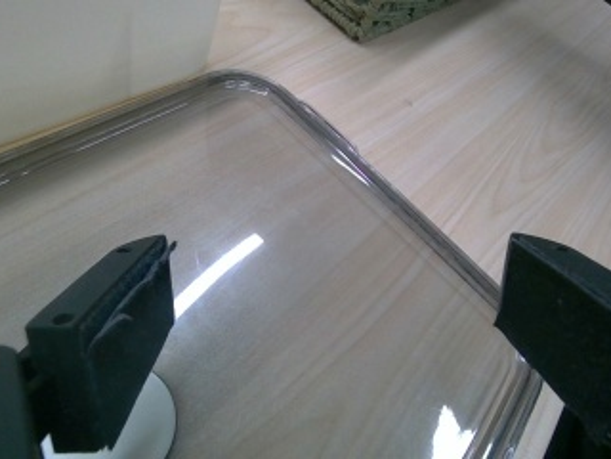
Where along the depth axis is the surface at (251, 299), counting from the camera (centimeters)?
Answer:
15.5 centimeters
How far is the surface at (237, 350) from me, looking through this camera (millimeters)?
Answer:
144 millimeters
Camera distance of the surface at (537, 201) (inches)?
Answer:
9.5 inches
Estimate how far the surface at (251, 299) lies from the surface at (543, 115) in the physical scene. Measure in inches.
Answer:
10.1 inches
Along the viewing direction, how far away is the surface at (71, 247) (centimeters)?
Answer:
14.3 centimeters
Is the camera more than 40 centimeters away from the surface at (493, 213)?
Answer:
No
